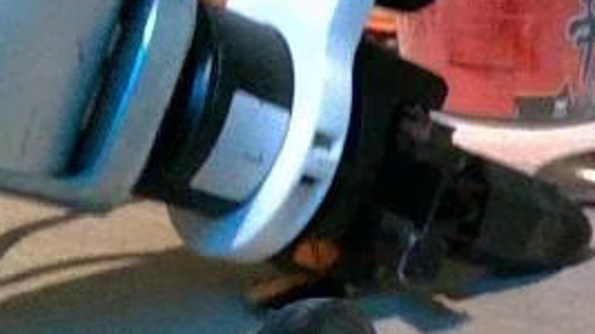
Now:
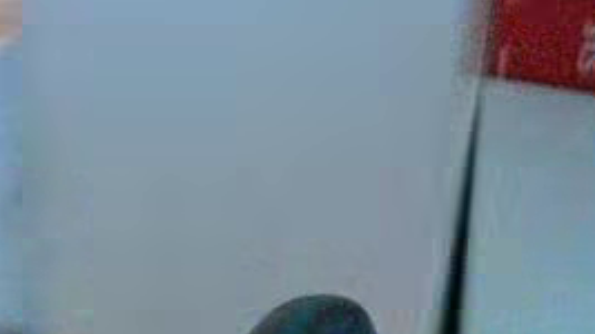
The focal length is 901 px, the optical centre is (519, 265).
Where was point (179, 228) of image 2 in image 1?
out of view
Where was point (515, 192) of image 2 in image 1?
out of view
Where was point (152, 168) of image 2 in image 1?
out of view
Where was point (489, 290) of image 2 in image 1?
out of view
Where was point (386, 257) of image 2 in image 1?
out of view
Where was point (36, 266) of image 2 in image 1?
out of view
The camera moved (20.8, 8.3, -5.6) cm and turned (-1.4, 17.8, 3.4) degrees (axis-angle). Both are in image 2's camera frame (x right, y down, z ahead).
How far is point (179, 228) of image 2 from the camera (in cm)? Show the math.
Same point in image 1: out of view, so can't triangulate
Depth by eye ≈ 20.2 cm
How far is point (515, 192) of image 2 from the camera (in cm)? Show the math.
Same point in image 1: out of view, so can't triangulate
Depth by eye ≈ 51.2 cm
